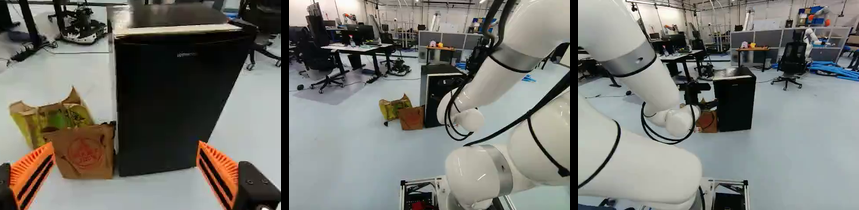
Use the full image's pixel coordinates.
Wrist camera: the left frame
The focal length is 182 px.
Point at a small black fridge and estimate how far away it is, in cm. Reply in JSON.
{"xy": [174, 95], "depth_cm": 67.5}
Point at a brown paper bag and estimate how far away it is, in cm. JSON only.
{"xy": [82, 152], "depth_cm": 94.0}
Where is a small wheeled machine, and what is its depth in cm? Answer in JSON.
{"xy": [82, 27], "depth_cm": 245.3}
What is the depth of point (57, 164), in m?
0.95
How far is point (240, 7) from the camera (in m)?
1.98
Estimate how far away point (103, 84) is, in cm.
169.4
